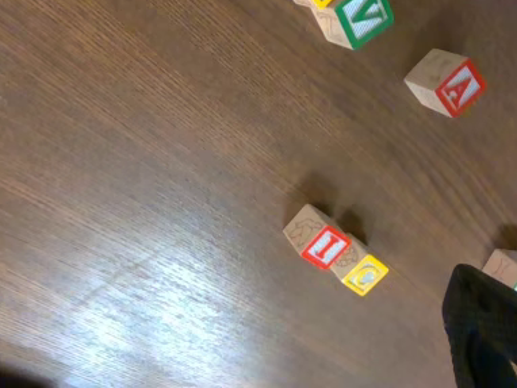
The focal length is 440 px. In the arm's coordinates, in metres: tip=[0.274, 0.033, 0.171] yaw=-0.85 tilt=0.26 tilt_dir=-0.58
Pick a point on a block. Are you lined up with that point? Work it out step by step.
Block: pixel (445, 83)
Where the gripper would land: (123, 87)
Offset right in the picture ≈ 0.200 m
Offset up in the picture ≈ 0.000 m
Picture right, in the arm's axes = (cos(yaw), sin(yaw)) = (cos(-0.85), sin(-0.85)) = (0.660, -0.751)
Picture up, in the arm's axes = (-sin(yaw), cos(yaw)) = (0.751, 0.660)
Move = offset right × picture right + offset up × picture up = 0.200 × (0.660, -0.751) + 0.000 × (0.751, 0.660) = (0.132, -0.150) m
Target = tip + move = (0.274, 0.033) + (0.132, -0.150) = (0.406, -0.117) m
Length of the move = √(0.132² + (-0.150)²) = 0.200 m
Lined up (within 0.02 m)? 0.200 ≥ 0.02, so no
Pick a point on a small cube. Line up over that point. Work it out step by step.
Small cube: pixel (512, 268)
Where the gripper would land: (123, 87)
Offset right in the picture ≈ 0.330 m
Offset up in the picture ≈ -0.178 m
Picture right, in the arm's axes = (cos(yaw), sin(yaw)) = (cos(-0.85), sin(-0.85)) = (0.660, -0.751)
Picture up, in the arm's axes = (-sin(yaw), cos(yaw)) = (0.751, 0.660)
Move = offset right × picture right + offset up × picture up = 0.330 × (0.660, -0.751) + (-0.178) × (0.751, 0.660) = (0.084, -0.365) m
Target = tip + move = (0.274, 0.033) + (0.084, -0.365) = (0.358, -0.332) m
Length of the move = √(0.084² + (-0.365)²) = 0.375 m
Lined up already (within 0.02 m)? 0.375 ≥ 0.02, so no
